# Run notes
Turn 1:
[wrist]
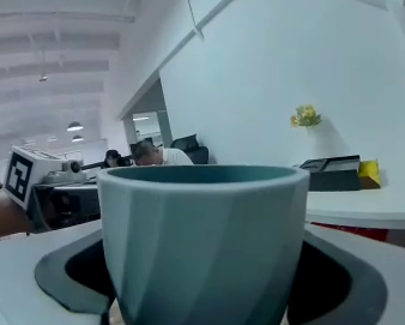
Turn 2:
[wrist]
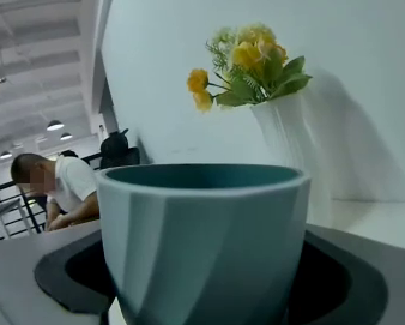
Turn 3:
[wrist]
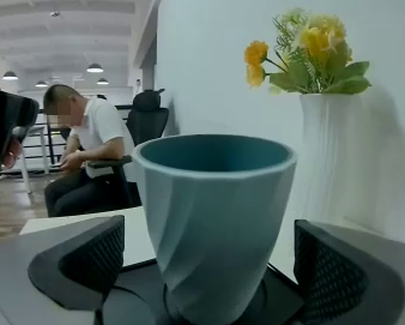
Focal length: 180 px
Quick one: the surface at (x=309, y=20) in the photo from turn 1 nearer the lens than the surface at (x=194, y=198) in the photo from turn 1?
nope
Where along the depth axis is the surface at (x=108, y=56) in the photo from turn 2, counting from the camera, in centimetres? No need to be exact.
Roughly 140 centimetres from the viewpoint.
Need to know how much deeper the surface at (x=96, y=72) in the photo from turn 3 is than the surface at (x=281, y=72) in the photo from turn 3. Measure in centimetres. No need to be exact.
414 centimetres, approximately.
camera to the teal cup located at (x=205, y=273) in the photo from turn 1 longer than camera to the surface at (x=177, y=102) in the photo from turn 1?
nope
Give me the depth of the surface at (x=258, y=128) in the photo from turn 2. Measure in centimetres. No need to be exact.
Estimated at 43 centimetres.
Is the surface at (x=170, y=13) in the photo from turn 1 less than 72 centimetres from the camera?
nope
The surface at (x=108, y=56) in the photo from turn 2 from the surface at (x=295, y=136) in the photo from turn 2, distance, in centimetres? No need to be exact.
182 centimetres
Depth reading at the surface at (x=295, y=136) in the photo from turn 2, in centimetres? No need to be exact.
23 centimetres or so.
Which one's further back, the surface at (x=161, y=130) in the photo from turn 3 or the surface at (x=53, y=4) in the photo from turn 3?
The surface at (x=53, y=4) in the photo from turn 3 is further away.
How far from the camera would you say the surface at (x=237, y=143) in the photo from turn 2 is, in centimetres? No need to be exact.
Looks like 51 centimetres.
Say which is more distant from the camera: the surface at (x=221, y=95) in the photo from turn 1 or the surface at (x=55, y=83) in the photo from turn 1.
It would be the surface at (x=55, y=83) in the photo from turn 1.
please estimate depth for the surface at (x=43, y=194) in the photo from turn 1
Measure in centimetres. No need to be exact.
The camera is 20 centimetres from the surface at (x=43, y=194) in the photo from turn 1.
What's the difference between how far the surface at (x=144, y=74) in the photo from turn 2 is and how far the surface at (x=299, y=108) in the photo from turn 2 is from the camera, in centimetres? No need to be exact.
My estimate is 64 centimetres.
